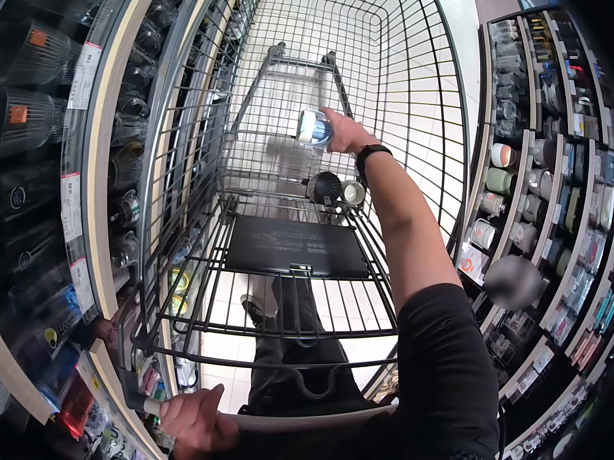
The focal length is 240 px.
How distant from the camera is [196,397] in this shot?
0.716 feet

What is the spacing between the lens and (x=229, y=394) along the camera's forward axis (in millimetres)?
1782

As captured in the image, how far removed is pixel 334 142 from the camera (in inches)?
19.48

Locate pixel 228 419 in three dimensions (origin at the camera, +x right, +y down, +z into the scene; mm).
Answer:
(-90, 244, 219)

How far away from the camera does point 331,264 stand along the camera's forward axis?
0.429 meters

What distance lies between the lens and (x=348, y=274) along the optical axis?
41.7 centimetres

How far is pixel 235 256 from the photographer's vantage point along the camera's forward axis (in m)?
0.395

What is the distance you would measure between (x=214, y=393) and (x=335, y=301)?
1.382 meters

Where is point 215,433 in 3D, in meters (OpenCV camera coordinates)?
(-0.104, 0.258, 0.199)

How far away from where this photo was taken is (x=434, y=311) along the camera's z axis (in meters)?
0.213

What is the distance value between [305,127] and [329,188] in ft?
0.619

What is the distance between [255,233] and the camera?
46.2 cm

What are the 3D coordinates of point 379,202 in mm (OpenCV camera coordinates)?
(113, -43, 356)

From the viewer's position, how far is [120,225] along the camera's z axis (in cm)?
41.0
